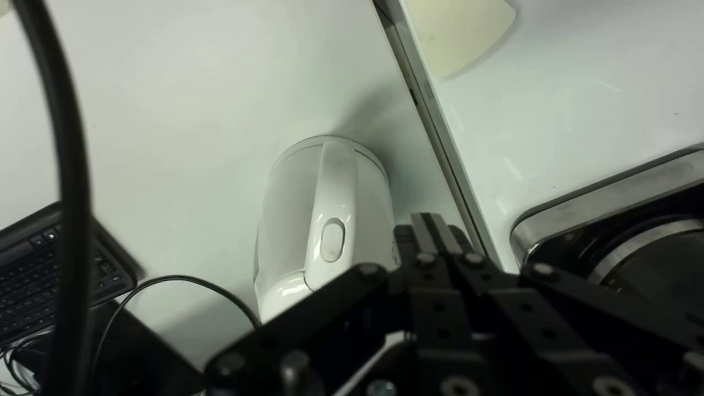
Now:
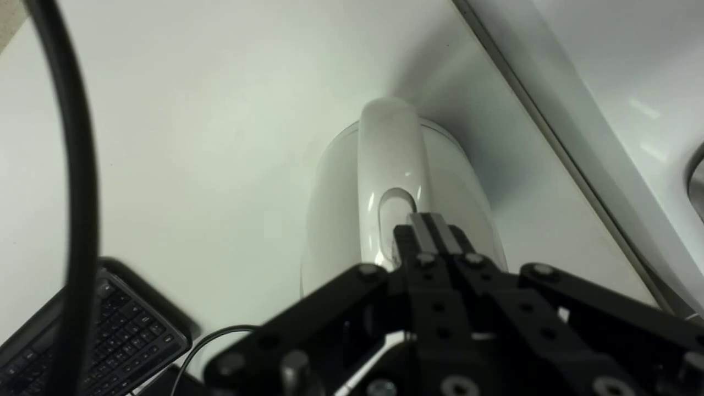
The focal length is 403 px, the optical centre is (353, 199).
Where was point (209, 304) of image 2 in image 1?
[158, 254]
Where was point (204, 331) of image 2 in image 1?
[148, 275]
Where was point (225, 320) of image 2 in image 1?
[171, 270]
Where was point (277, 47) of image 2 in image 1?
[261, 68]
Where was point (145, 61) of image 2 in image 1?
[146, 51]
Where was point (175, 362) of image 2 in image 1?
[116, 298]
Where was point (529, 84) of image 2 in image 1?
[440, 138]
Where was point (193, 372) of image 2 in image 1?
[131, 309]
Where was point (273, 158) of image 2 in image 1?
[239, 149]
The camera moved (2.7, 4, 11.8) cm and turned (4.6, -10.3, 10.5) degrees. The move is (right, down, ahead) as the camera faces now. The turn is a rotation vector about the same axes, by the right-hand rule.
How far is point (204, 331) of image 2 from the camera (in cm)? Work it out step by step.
Match in image 1: (148, 275)
Lens distortion: small
Without the rotation = (148, 275) rotated by (-4.6, 10.3, -10.5) degrees = (248, 331)
Parallax in x = 248 - 204 = 44 px
Pixels from centre = 248 - 353 = -105 px
Depth = (focal length · move right - pixels from centre · move ahead) / parallax = (403 · 2.7 - (-105) · 11.8) / 44 = (1088.1 - (-1239)) / 44 = 2327.1 / 44 = 52.9 cm
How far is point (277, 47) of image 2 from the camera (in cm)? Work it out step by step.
Match in image 1: (261, 68)
Lens distortion: small
Without the rotation = (261, 68) rotated by (-4.6, 10.3, -10.5) degrees = (318, 117)
Parallax in y = 117 - 47 = 70 px
Pixels from centre = 117 - 199 = -82 px
Depth = (focal length · move down - pixels from centre · move ahead) / parallax = (403 · 4 - (-82) · 11.8) / 70 = (1612 - (-967.6)) / 70 = 2579.6 / 70 = 36.9 cm
